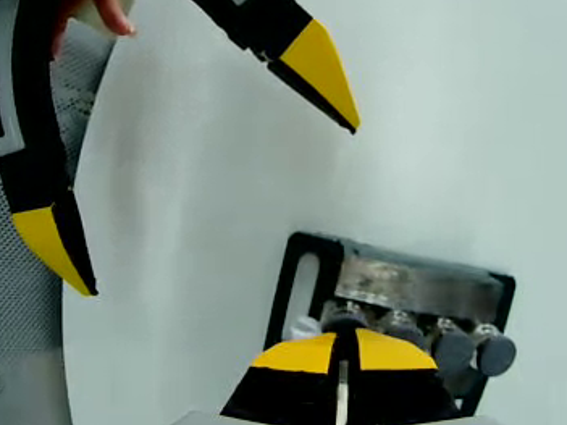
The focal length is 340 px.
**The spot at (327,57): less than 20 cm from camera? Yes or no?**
yes

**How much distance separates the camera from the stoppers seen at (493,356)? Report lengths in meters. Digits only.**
0.119

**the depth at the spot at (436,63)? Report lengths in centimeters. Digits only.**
18.6

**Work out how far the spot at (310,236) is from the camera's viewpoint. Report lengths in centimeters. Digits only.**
18.8

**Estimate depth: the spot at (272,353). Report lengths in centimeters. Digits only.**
9.5

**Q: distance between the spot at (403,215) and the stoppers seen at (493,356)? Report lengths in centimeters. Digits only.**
9.5

